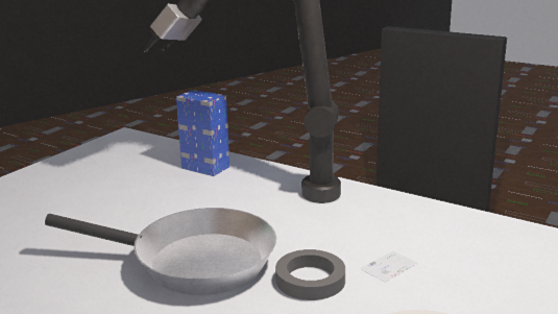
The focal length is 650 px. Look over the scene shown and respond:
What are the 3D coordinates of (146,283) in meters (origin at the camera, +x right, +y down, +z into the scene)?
(-0.216, 0.206, 1.055)

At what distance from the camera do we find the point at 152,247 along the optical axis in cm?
112.8

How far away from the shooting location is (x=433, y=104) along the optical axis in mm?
2276

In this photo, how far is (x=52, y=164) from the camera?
5.023 ft

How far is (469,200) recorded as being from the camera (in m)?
2.323

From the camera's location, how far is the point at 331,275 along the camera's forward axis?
1026 mm

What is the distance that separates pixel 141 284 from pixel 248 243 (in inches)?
8.21

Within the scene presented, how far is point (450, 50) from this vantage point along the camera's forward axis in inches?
85.82

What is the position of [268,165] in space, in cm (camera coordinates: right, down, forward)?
(-2.5, 1.9, 150.4)

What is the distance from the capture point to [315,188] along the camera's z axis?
4.284ft

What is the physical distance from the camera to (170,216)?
117.8 cm

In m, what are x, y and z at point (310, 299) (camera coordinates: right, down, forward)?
(0.048, 0.220, 1.007)

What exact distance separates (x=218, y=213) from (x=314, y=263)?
0.216 metres

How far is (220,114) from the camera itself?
142.5 cm
